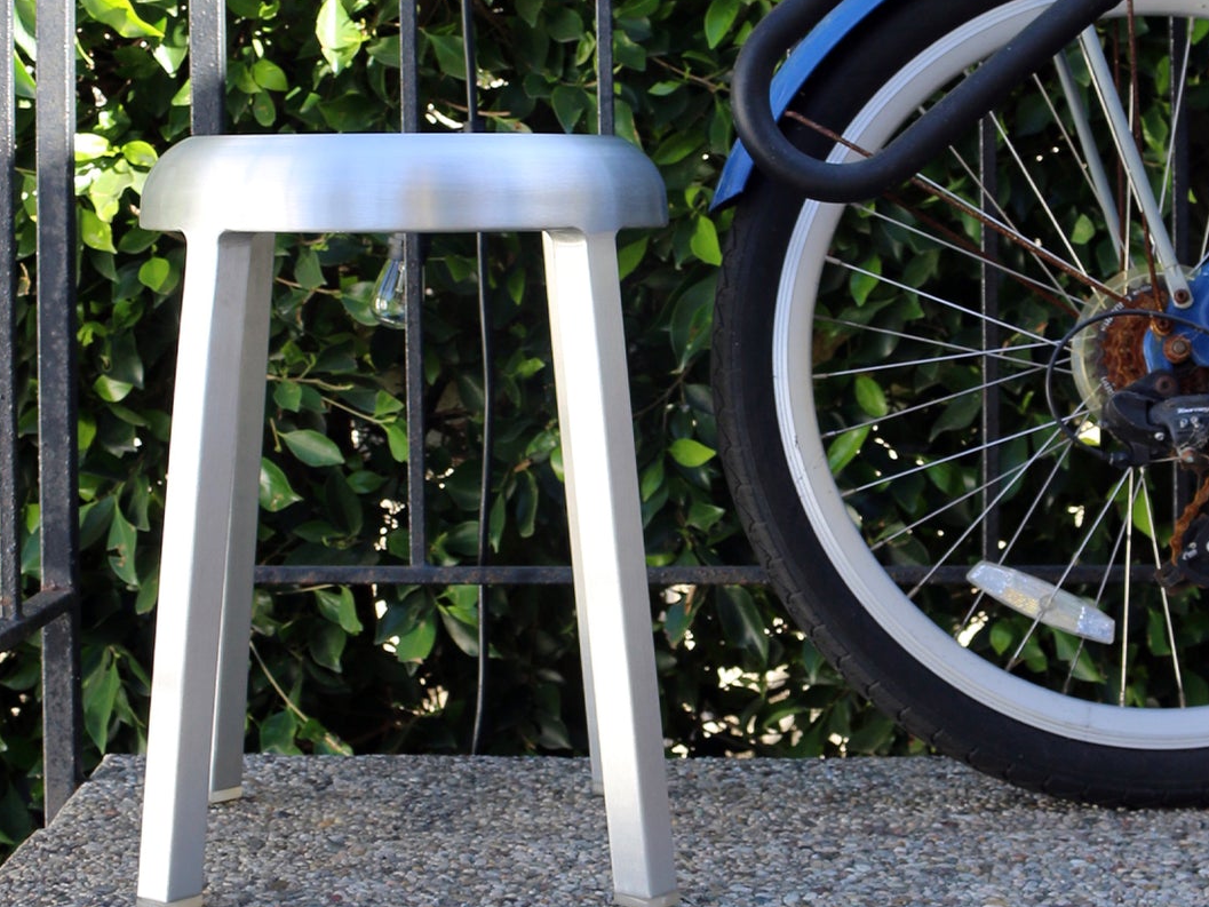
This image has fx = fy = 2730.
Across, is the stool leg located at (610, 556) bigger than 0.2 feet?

no

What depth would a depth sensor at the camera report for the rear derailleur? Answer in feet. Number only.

5.8

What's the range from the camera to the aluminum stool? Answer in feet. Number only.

5.2

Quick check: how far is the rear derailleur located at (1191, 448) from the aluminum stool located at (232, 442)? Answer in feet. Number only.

2.1

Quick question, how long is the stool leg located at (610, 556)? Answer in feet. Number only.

1.3

